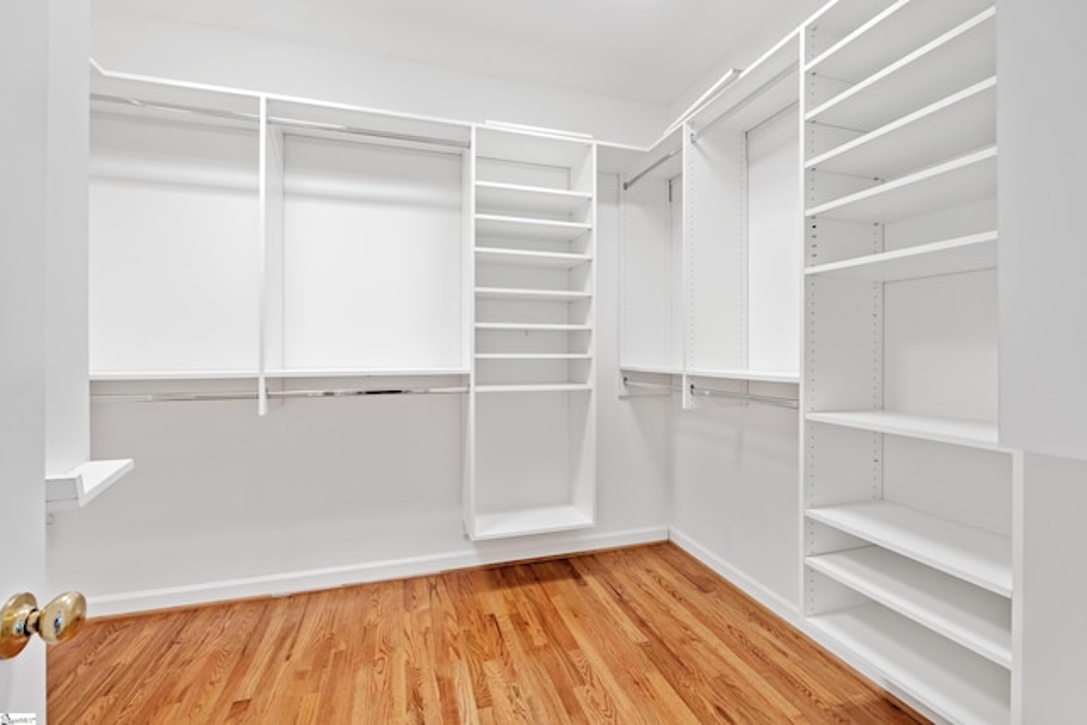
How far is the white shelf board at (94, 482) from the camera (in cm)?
73.2
